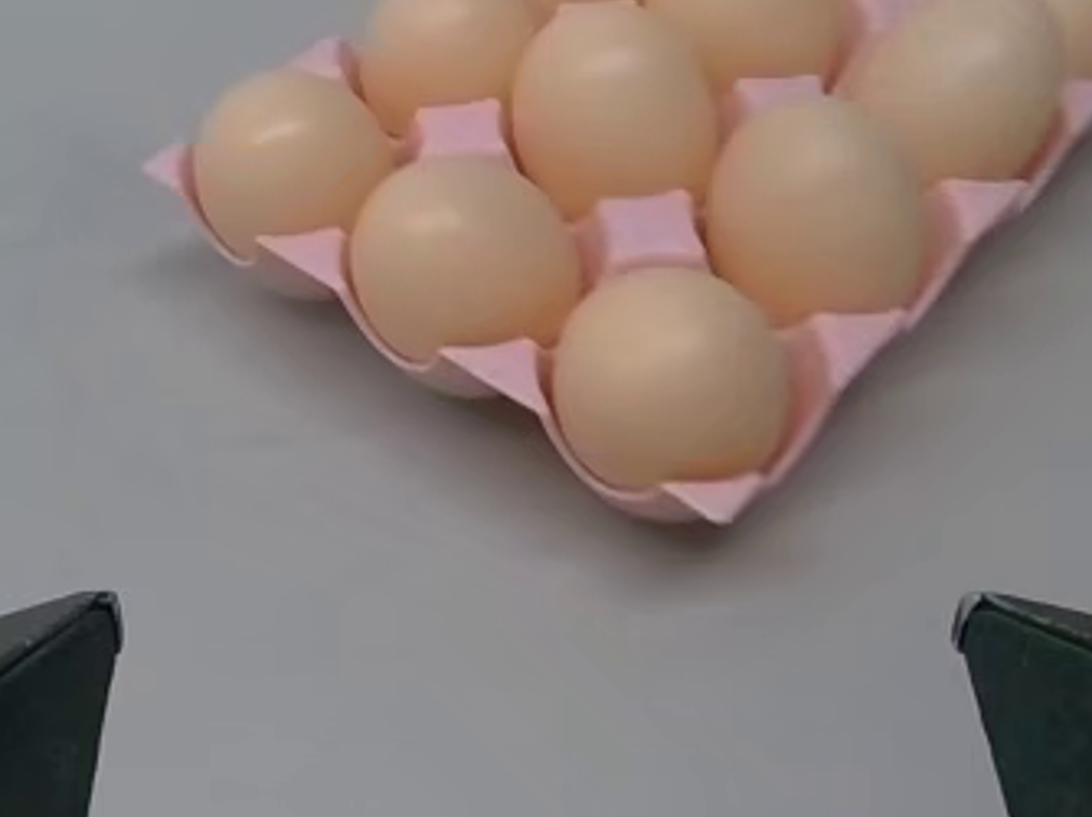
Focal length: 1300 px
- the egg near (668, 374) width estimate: 3.9 cm
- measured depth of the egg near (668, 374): 20.6 cm
